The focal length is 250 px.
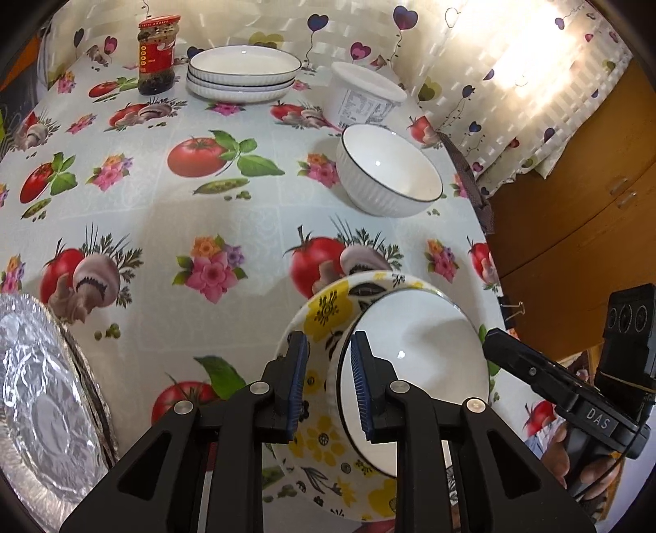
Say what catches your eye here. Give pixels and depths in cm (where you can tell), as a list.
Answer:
- white tub [365, 101]: 27.2 cm
- red jar [158, 55]

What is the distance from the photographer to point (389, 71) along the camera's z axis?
40.1cm

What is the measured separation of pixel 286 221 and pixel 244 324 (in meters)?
0.103

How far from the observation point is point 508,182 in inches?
29.02

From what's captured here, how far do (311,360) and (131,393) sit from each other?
13.8 centimetres

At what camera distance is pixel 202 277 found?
0.179 meters

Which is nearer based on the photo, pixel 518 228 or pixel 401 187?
pixel 401 187

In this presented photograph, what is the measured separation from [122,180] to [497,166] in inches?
39.87

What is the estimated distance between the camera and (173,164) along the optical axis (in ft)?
0.690

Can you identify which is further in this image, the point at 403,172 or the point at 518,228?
the point at 518,228

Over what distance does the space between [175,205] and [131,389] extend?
161mm

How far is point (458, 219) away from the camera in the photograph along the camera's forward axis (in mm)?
333

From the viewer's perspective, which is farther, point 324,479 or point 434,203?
point 434,203

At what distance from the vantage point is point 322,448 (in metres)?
0.145

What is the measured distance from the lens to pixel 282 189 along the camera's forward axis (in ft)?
0.795

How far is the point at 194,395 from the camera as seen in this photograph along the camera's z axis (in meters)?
0.143

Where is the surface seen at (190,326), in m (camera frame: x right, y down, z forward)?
(-0.098, 0.037, 0.162)

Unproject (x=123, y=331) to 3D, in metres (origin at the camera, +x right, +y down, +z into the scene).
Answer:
(-0.150, 0.042, 0.139)
